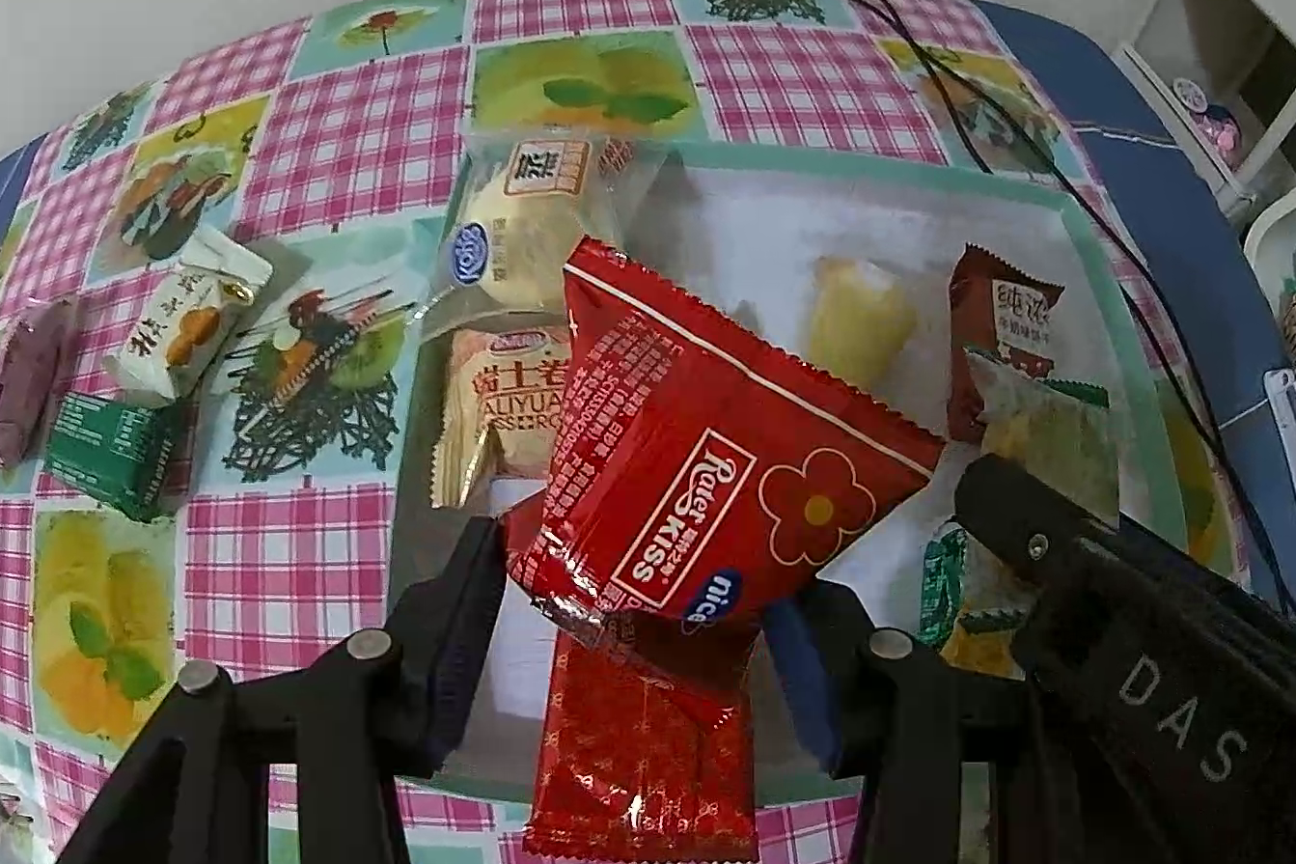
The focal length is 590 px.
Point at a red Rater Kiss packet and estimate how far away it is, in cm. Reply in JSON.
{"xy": [713, 468], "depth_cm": 8.8}
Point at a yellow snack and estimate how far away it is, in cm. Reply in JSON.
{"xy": [864, 316], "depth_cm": 18.6}
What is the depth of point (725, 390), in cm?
9.3
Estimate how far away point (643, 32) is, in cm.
30.0
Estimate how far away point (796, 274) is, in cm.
23.1
